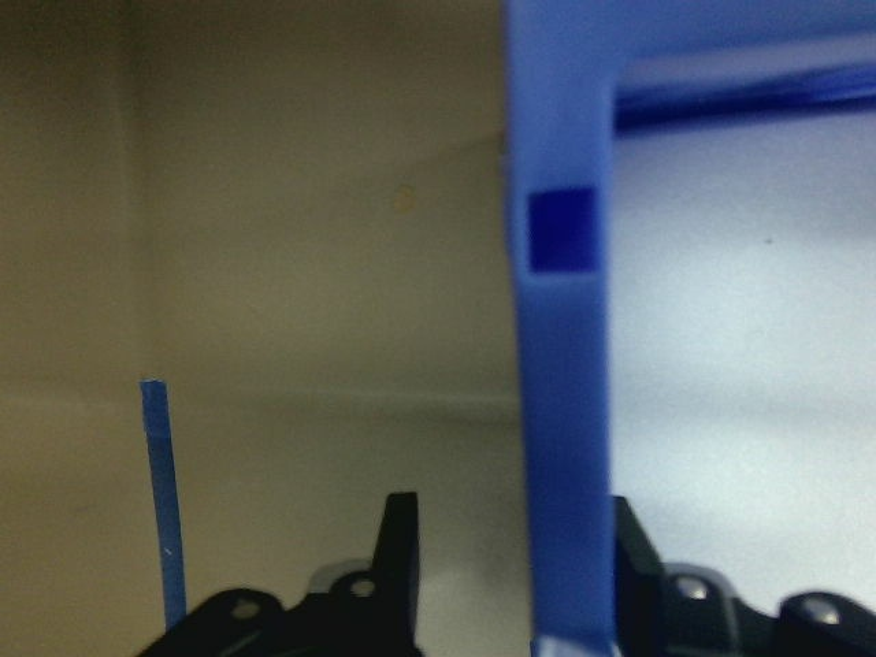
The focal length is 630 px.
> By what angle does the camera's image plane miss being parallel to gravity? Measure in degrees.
75
